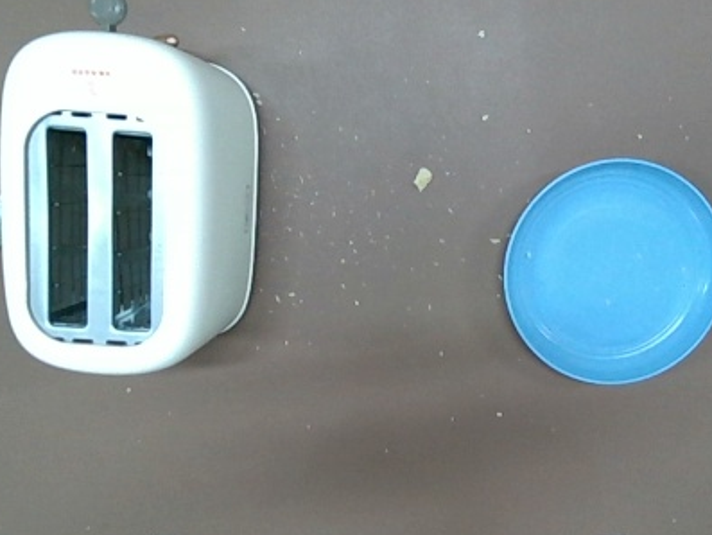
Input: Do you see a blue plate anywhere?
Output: yes
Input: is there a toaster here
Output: yes
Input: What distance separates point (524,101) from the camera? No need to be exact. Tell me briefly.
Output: The distance from the camera to point (524,101) is 589mm.
